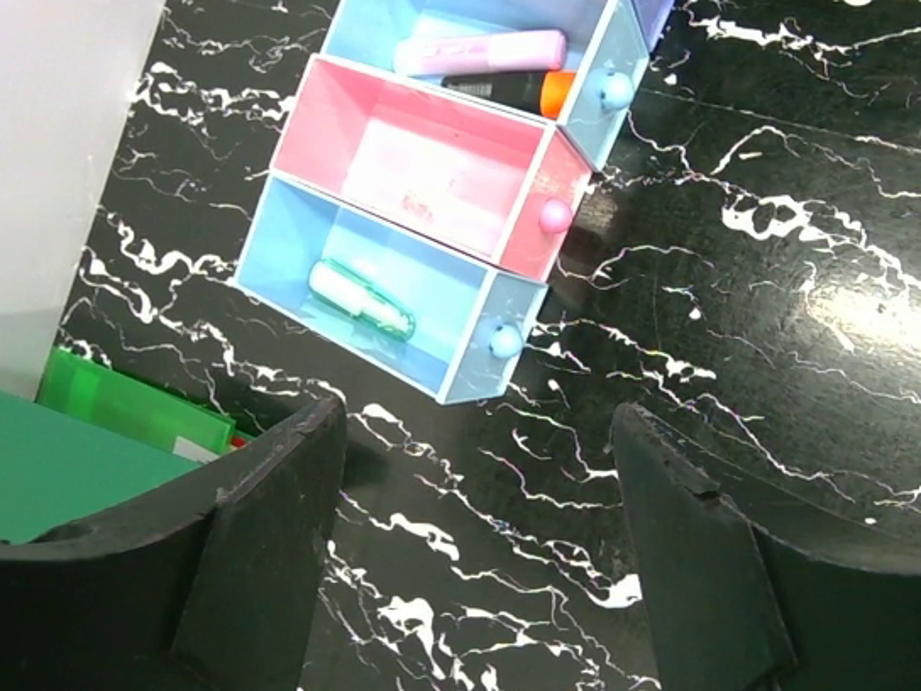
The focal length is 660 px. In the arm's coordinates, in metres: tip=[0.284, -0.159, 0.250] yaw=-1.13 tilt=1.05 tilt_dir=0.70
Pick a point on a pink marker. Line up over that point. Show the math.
Pink marker: at (522, 49)
Going straight down, the gripper lands at: (661, 423)
Gap right in the image ≈ -0.071 m
Gap up in the image ≈ 0.220 m
Image right, in the arm's axes = (cos(yaw), sin(yaw)) = (cos(-1.13), sin(-1.13)) = (0.427, -0.904)
Image up, in the arm's axes = (-sin(yaw), cos(yaw)) = (0.904, 0.427)
Move = gap right · image right + gap up · image up = -0.071 · (0.427, -0.904) + 0.220 · (0.904, 0.427) = (0.169, 0.158) m
Target = tip + move = (0.284, -0.159) + (0.169, 0.158) = (0.453, -0.001) m
Length of the move = √(0.169² + 0.158²) = 0.231 m
Lined up before the move (within 0.02 m)? 0.231 ≥ 0.02, so no
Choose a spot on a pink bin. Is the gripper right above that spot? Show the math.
Pink bin: at (473, 176)
Going straight down, the gripper lands at: (661, 423)
Gap right in the image ≈ -0.112 m
Gap up in the image ≈ 0.154 m
Image right, in the arm's axes = (cos(yaw), sin(yaw)) = (cos(-1.13), sin(-1.13)) = (0.427, -0.904)
Image up, in the arm's axes = (-sin(yaw), cos(yaw)) = (0.904, 0.427)
Move = gap right · image right + gap up · image up = -0.112 · (0.427, -0.904) + 0.154 · (0.904, 0.427) = (0.091, 0.167) m
Target = tip + move = (0.284, -0.159) + (0.091, 0.167) = (0.375, 0.008) m
Length of the move = √(0.091² + 0.167²) = 0.190 m
Lined up (within 0.02 m)? 0.190 ≥ 0.02, so no
